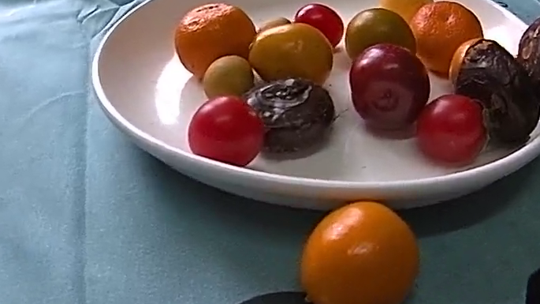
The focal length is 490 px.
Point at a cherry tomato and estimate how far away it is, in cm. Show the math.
Location: (226, 131)
Edge pixels: (191, 119), (263, 137)
Apparent size = √((263 - 191)² + (137 - 119)²) = 74 px
Actual size ≈ 3.0 cm
Distance = focal length · actual size / apparent size = 490 · 3.0 / 74 = 19.9 cm
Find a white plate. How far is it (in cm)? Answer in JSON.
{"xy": [147, 91], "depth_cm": 25.9}
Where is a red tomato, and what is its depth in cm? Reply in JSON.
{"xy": [327, 13], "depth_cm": 27.1}
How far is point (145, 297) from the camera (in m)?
0.175
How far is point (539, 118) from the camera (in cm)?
17.9
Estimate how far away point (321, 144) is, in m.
0.220
